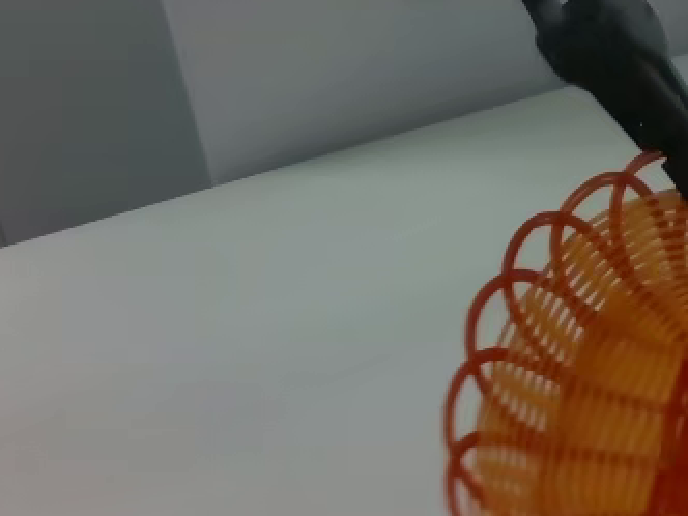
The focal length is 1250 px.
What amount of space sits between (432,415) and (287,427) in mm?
65

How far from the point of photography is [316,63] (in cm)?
88.8

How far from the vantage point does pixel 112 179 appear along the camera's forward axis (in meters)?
1.195

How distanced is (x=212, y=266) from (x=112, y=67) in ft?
1.528

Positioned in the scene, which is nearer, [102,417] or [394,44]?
[102,417]

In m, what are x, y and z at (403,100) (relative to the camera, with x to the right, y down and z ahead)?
(0.042, -0.115, 0.911)

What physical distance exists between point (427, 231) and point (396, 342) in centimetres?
13.6

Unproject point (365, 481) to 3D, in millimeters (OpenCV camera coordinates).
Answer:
(9, 87, 497)

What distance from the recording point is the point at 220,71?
876 mm

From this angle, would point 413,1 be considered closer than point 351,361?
No

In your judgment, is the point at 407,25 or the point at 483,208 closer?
the point at 483,208

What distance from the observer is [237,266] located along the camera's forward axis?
0.736m

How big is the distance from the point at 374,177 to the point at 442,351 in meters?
0.269

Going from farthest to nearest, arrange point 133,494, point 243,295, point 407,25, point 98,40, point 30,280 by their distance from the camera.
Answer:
point 98,40, point 407,25, point 30,280, point 243,295, point 133,494

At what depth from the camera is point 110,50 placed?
1.149 meters

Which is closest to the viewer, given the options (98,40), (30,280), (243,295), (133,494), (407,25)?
(133,494)

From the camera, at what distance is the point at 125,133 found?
1.180 metres

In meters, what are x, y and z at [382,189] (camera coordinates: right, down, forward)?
(0.024, -0.044, 0.803)

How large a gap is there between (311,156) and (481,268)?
0.937ft

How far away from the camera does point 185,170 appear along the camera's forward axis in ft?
3.957

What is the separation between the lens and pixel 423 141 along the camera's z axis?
87.6cm

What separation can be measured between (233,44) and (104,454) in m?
0.383

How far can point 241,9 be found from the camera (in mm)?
863
